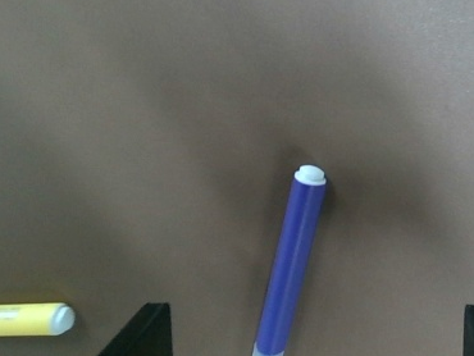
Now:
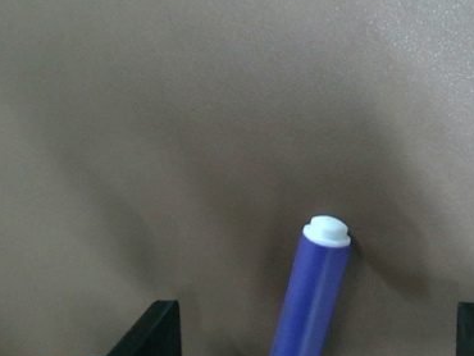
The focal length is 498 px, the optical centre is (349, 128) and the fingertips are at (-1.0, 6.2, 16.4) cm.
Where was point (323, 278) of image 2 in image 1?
[306, 210]
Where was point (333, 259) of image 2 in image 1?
[314, 195]
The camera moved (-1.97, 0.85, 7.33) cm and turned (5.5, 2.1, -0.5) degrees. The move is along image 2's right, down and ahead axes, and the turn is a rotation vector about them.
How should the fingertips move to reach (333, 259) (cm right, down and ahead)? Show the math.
Same point in image 1: (314, 195)
Lens distortion: small
Without the rotation = (314, 195) rotated by (-5.5, -2.1, 0.5) degrees = (294, 244)
Shift in x = 294 - 333 = -39 px
Pixels from centre = 294 - 349 = -55 px
Depth = (focal length * move right - pixels from centre * move ahead) / shift = (498 * (-1.97) - (-55) * 7.33) / (-39) = (-981.06 - (-403.15)) / (-39) = -577.91 / (-39) = 14.8 cm
Right of the camera = (x - centre x) * depth / focal length = (333 - 349) * 14.8 / 498 = -0.5 cm
Down from the camera = (y - centre y) * depth / focal length = (259 - 128) * 14.8 / 498 = 3.9 cm
From the fingertips = (right, down, depth) - fingertips = (-0.5, 3.9, 14.8) - (-1.0, 6.2, 16.4) = (0.5, -2.3, -1.6) cm
Between the fingers? no
